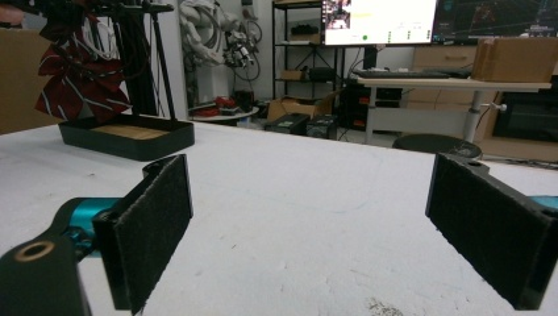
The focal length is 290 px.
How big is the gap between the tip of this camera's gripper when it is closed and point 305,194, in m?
0.18

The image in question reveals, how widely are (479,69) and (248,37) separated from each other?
7.541ft

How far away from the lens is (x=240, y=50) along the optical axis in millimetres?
2868

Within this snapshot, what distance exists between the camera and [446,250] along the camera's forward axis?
204 millimetres

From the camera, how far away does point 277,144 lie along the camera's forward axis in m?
0.43

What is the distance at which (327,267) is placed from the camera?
18.9 centimetres

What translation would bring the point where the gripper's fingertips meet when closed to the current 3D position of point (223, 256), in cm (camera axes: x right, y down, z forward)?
(-4.8, 6.3, 8.8)

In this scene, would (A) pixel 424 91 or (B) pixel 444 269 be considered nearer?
(B) pixel 444 269

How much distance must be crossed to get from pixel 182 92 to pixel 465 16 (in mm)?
1974

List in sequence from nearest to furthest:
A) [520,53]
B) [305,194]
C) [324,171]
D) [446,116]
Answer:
[305,194] → [324,171] → [520,53] → [446,116]

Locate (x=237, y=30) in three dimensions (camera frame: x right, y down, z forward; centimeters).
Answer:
(-44.1, -133.2, 300.9)

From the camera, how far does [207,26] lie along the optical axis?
9.111 ft

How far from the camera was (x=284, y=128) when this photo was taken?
5.416 feet

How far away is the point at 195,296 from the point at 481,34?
1.85m

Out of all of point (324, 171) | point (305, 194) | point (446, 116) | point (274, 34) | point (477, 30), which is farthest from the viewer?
point (274, 34)

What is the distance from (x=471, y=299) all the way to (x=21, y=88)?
1.92 metres

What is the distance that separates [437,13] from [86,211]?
1.85 m

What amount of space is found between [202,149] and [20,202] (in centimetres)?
20.3

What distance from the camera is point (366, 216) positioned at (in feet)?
0.81

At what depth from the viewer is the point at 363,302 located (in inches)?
6.44

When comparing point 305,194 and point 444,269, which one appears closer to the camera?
point 444,269

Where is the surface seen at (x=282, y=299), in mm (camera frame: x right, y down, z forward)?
(2, 83, 166)

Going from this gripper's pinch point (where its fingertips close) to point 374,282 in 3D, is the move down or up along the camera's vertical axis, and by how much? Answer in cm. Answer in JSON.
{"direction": "down", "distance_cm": 7.1}

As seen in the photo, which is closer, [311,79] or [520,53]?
[520,53]

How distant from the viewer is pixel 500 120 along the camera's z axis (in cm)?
207.6

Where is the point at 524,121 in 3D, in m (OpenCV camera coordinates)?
(1.759, -0.254, 2.037)

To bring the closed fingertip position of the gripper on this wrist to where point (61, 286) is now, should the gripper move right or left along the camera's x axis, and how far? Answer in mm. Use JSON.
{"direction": "left", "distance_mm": 45}
